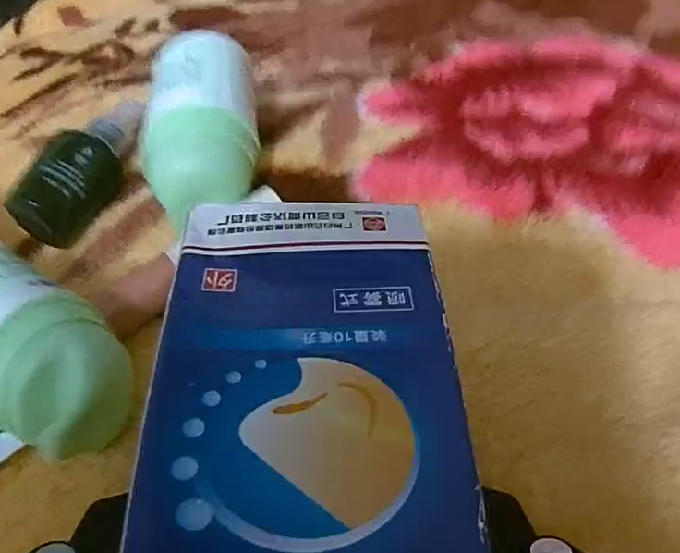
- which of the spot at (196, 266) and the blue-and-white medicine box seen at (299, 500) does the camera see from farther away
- the spot at (196, 266)
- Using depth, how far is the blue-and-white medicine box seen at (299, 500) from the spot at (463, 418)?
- About 3.0 cm.
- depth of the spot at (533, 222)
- It's about 19.2 cm away.
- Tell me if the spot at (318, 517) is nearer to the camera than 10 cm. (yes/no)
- Yes.
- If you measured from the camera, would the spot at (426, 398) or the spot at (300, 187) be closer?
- That's the spot at (426, 398).
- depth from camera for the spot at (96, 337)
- Its depth is about 14.5 cm.
